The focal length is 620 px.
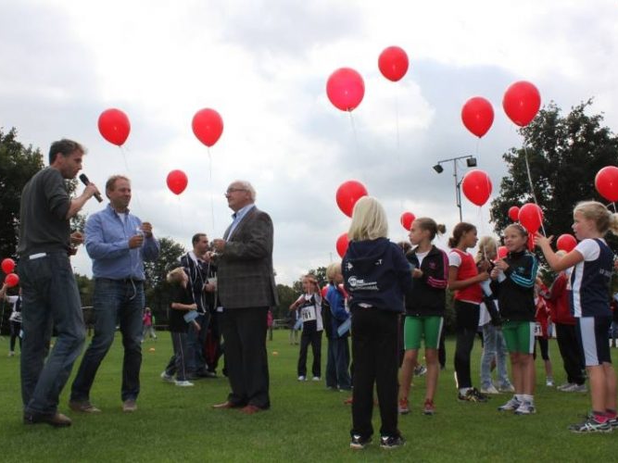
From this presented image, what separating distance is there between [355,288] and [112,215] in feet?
8.95

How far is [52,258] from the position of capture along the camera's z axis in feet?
16.4

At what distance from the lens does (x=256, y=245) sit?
606 centimetres

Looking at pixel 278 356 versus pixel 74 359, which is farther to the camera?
pixel 278 356

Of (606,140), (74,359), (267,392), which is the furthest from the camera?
(606,140)

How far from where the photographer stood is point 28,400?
5.13 metres

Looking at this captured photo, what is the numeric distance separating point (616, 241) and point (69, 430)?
35.6 metres

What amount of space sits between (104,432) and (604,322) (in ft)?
13.7

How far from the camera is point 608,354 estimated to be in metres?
5.26

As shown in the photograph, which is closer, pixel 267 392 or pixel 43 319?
pixel 43 319

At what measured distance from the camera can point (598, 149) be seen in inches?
1461

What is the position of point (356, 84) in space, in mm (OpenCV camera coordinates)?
(690, -2149, 9058)

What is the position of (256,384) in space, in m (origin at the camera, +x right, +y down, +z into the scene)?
(-0.52, 1.50, 6.04)

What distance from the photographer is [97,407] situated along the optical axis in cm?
606

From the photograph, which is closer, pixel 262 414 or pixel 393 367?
pixel 393 367

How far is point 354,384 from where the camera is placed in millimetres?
4599

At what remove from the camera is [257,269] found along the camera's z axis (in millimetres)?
6181

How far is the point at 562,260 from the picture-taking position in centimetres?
526

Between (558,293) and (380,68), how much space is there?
14.0 ft

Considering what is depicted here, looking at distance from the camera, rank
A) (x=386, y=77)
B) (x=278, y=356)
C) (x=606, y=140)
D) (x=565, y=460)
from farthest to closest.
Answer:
(x=606, y=140), (x=278, y=356), (x=386, y=77), (x=565, y=460)

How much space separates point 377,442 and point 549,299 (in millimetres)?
5218

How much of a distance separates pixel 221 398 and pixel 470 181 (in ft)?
17.3

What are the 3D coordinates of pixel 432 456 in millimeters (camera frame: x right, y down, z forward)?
(819, 1495, 4130)
